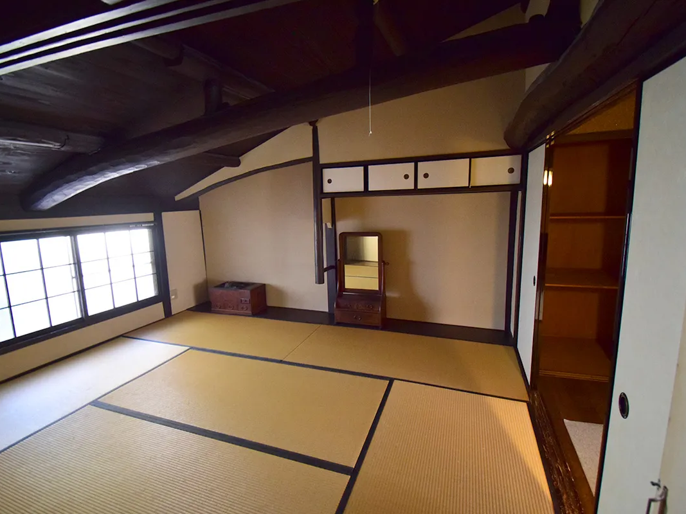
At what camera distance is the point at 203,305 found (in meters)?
5.59

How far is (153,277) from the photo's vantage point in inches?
193

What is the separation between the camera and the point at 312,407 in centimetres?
274

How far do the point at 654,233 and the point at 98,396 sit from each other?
4.00 m

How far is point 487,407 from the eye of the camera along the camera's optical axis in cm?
272

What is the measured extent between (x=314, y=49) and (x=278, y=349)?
308 centimetres

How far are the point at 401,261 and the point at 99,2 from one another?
3.87 metres

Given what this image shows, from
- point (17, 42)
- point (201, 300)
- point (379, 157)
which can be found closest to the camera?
point (17, 42)

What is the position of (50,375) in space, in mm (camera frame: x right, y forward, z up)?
(-3065, 3305, -1242)

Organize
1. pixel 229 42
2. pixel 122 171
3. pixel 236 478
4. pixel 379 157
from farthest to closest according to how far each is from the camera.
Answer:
1. pixel 379 157
2. pixel 122 171
3. pixel 229 42
4. pixel 236 478

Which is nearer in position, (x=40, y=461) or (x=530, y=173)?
(x=40, y=461)

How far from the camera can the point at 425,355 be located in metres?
3.61

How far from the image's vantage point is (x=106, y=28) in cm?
127

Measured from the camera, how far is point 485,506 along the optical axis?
1.85m

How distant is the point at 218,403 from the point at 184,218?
3545 mm

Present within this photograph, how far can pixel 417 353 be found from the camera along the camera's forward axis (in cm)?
366

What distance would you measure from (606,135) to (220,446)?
12.1 ft

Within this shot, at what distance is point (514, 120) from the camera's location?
2.62 m

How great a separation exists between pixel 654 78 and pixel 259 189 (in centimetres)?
471

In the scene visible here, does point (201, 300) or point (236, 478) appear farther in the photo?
point (201, 300)

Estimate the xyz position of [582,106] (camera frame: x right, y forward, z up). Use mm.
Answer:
(1244, 1757, 781)

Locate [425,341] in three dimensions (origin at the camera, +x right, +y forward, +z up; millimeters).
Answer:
(983, 3959, -1012)

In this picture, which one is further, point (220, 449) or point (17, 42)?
point (220, 449)
